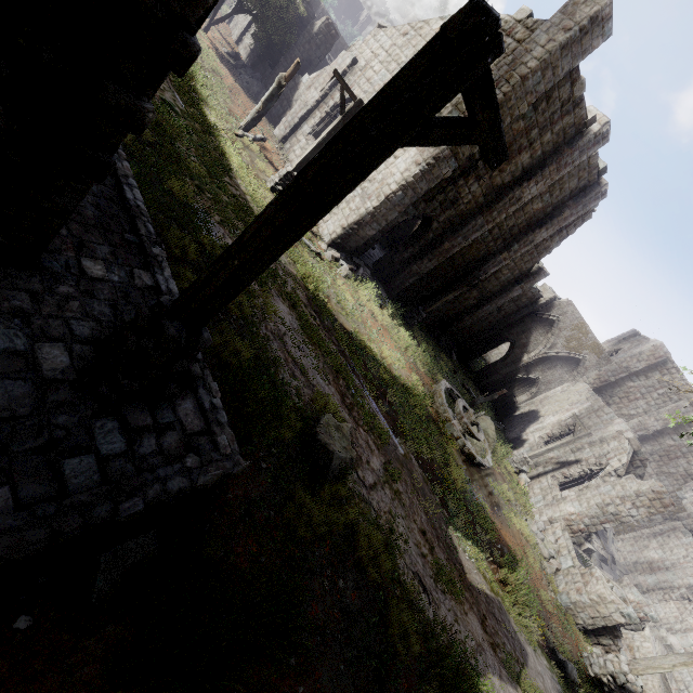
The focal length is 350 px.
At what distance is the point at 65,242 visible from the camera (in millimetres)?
4551

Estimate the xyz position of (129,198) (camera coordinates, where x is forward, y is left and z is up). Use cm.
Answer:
(579, 362, 247)

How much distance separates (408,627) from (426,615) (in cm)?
54

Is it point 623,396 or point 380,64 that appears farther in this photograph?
point 623,396

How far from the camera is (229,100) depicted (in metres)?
16.9

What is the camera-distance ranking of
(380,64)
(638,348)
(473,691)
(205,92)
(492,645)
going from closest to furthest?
1. (473,691)
2. (492,645)
3. (205,92)
4. (380,64)
5. (638,348)

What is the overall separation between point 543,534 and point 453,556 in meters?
9.51

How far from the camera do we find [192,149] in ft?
35.3

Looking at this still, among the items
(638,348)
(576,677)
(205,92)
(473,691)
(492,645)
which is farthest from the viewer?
(638,348)

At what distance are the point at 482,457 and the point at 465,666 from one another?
379 inches

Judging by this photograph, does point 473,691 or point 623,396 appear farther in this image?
point 623,396

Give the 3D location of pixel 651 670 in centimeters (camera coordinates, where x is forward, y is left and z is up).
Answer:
(1127, -992, -1055)

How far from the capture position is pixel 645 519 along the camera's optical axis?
29.8m

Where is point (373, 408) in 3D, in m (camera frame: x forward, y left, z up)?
(10.24, -0.78, -1.84)

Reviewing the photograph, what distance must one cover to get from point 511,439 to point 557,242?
48.4 ft

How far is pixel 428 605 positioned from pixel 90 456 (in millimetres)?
7168

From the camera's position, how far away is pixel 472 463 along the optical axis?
14.6 m

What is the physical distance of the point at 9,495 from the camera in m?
2.87

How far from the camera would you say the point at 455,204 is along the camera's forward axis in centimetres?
1666

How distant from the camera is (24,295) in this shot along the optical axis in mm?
3812

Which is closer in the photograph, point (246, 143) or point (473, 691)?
point (473, 691)

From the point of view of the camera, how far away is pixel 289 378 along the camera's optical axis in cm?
795

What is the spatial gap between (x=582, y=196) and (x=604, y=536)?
23.4 metres
